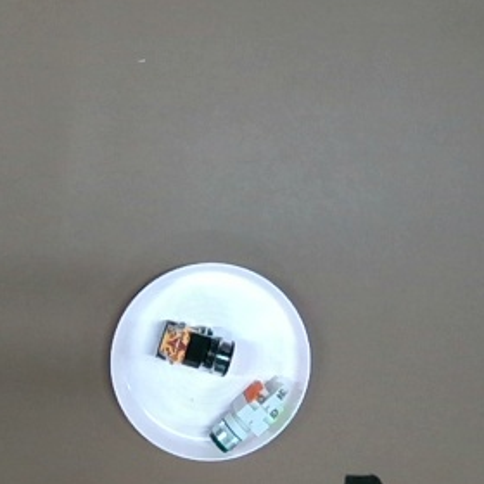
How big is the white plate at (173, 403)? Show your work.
Actual span ≈ 18.5 cm
Edge pixels: (111, 362), (310, 362)
Span in pixels = 310 − 111 = 199 px
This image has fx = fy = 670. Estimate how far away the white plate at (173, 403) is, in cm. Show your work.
Depth = focal length × actual span / span in pixels = 670 × 18.5 / 199 = 62.3 cm
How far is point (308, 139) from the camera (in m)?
0.629
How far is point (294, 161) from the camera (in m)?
0.630
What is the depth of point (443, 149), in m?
0.634
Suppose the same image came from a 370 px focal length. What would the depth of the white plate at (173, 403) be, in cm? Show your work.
Depth = focal length × actual span / span in pixels = 370 × 18.5 / 199 = 34.4 cm
